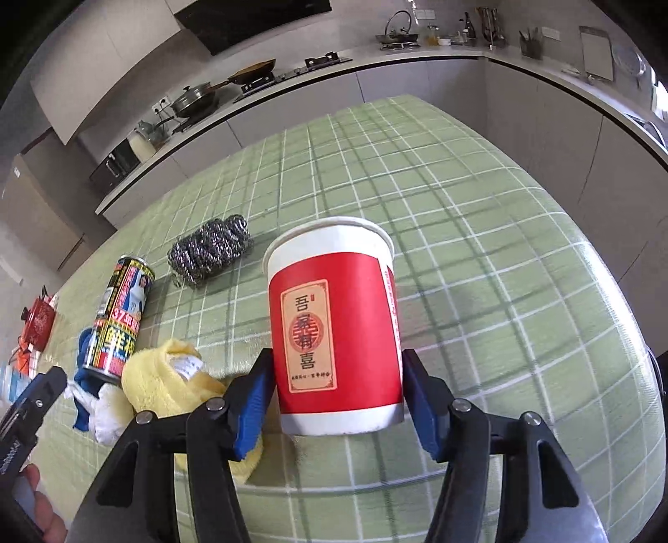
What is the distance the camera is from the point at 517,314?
0.13 m

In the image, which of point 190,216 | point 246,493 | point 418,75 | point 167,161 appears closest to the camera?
point 246,493

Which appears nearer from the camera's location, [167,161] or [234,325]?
[234,325]

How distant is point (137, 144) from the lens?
3.801 ft

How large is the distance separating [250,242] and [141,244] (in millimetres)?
264

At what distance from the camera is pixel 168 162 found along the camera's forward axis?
1236mm

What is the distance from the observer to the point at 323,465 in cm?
11.7

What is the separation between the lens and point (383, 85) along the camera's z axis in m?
0.97

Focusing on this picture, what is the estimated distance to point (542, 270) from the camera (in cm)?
13.6

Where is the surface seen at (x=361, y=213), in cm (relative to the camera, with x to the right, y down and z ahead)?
(2.3, -6.3, 21.1)

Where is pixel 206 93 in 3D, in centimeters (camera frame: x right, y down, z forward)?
(-87.0, -131.7, 120.4)

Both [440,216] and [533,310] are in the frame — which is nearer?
[533,310]

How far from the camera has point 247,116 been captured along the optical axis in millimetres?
1131

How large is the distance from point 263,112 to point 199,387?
1.45m

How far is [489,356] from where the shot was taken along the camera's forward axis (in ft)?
0.40

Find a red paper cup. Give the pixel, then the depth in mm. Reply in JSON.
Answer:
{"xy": [338, 330], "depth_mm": 91}

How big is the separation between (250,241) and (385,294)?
166 mm

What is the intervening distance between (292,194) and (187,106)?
174.8 cm
